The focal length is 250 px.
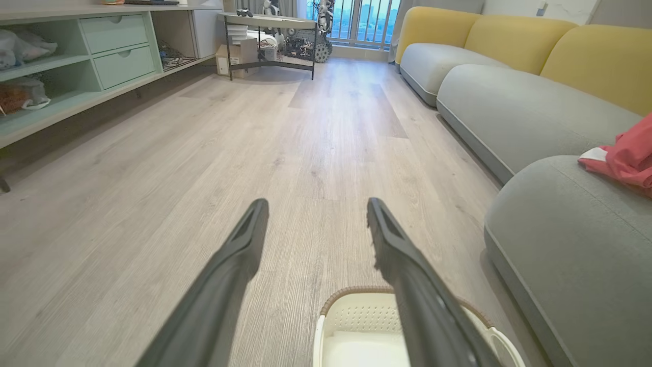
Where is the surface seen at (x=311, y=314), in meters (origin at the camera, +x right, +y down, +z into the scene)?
(-0.028, 0.316, 0.556)

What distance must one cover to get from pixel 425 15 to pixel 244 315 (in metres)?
2.971

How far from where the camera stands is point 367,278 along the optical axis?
2.113ft

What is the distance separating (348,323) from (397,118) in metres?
1.415

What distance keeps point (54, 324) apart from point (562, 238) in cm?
104.6

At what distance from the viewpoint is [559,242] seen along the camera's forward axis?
451 millimetres

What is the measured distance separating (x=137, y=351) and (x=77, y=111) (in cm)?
105.4

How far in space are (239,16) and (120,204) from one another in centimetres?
165.3

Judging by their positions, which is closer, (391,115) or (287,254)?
(287,254)

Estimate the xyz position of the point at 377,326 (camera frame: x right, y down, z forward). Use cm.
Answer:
(10.3, 29.1, 46.9)

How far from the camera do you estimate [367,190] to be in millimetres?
952

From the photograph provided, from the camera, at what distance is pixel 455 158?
1.231 metres

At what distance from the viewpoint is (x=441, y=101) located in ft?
5.263

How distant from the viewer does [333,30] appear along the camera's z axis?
3.537 m

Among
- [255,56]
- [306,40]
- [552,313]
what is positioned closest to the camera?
[552,313]

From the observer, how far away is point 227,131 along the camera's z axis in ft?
4.238

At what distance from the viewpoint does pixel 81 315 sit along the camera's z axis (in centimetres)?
51.3

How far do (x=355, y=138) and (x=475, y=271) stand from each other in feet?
2.767

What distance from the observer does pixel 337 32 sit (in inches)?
139.58

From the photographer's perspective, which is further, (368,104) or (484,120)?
(368,104)

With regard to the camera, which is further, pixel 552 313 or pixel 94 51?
pixel 94 51

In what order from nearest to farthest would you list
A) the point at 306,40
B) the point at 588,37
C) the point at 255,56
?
the point at 588,37
the point at 255,56
the point at 306,40

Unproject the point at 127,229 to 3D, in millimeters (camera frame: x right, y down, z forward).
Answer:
(-582, 161, 719)
